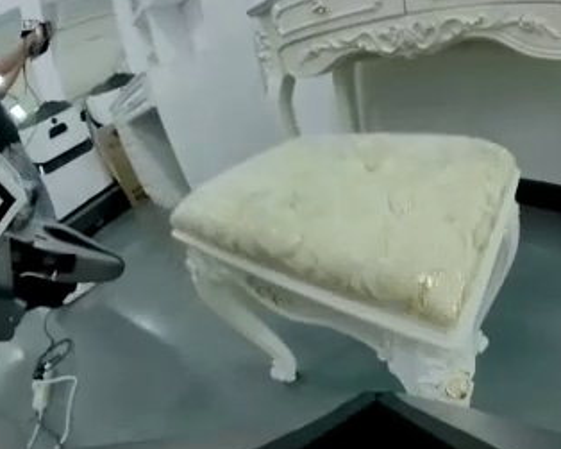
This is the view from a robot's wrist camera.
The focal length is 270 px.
Find the depth of the spot at pixel x=379, y=102. Answer in inches. Leave out the unit. -> 38.9
Depth of the spot at pixel x=540, y=233 from the viewer? Answer in inches. Leave out the unit. -> 21.4
Could you estimate how far the spot at pixel x=451, y=340 is from the camera? Answer in inches. Leave out the unit. -> 4.6
is the spot at pixel x=374, y=308 more distant from the lens than the spot at pixel x=351, y=174
Return a boolean. -> false
